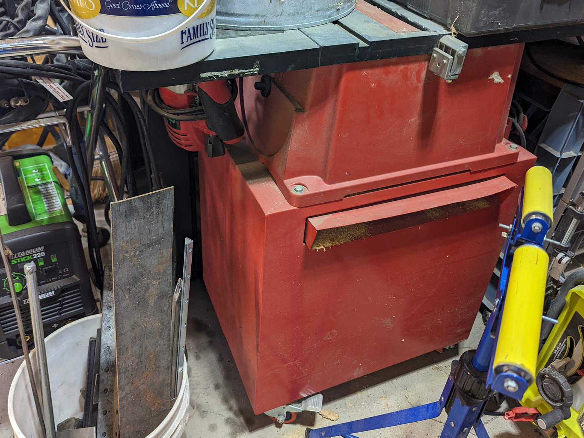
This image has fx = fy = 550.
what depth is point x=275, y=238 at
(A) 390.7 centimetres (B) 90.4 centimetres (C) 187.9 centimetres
B
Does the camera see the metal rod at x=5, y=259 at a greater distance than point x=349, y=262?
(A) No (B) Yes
A
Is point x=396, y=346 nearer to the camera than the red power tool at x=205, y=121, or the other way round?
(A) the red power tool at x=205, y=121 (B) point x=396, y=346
A
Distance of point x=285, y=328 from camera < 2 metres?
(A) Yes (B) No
A
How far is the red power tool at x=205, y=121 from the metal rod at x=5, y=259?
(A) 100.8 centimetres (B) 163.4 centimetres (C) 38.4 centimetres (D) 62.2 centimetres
C
